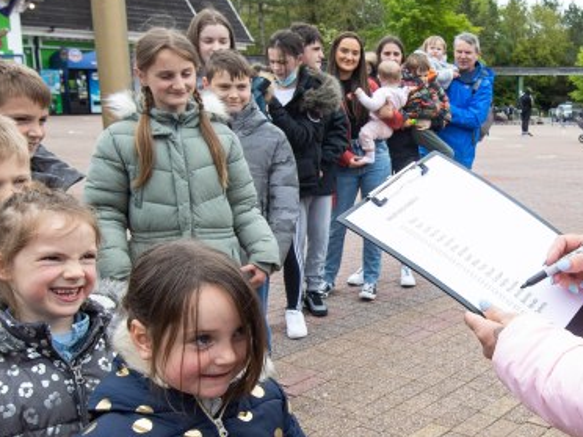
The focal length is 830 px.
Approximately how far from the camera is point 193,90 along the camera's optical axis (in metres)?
4.02

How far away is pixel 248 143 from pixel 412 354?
1.71 metres

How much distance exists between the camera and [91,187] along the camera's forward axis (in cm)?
396

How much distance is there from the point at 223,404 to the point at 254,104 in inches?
138

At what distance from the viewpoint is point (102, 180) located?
3949 mm

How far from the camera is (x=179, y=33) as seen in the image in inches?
156

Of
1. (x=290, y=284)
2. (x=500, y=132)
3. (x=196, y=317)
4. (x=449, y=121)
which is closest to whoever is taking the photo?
(x=196, y=317)

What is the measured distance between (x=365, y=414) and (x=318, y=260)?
2.23m

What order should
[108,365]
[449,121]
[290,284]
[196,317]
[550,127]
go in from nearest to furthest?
[196,317], [108,365], [290,284], [449,121], [550,127]

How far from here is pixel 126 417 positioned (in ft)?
5.43

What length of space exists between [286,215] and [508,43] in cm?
5866

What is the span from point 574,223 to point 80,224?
8513 millimetres

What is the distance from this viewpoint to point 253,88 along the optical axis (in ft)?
19.2

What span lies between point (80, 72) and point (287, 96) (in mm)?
33817

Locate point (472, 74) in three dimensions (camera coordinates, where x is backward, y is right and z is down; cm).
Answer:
(-738, 164, -130)

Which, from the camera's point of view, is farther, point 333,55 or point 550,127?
point 550,127

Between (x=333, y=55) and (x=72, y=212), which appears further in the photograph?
(x=333, y=55)

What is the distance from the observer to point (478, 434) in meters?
4.04

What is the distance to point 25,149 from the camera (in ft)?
8.68

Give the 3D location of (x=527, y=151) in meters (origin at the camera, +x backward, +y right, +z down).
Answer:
(-21.47, 6.27, -1.81)

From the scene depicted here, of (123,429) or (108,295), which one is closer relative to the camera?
(123,429)

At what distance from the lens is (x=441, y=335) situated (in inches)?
225

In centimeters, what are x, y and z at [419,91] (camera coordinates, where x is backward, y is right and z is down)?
(-687, 107, -105)
